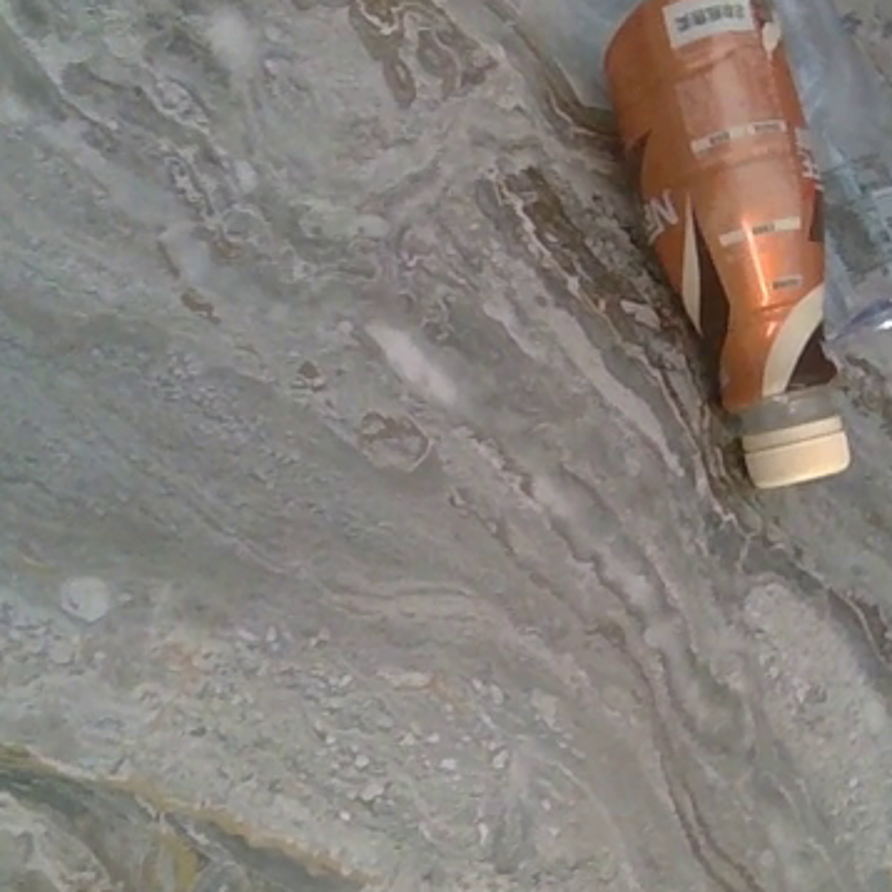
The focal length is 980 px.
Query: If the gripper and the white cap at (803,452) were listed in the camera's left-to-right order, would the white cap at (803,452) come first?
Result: no
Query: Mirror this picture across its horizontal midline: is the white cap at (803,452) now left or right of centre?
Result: right
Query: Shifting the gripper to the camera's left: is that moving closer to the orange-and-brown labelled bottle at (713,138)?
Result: no
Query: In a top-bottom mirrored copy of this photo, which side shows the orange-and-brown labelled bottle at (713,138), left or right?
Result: right
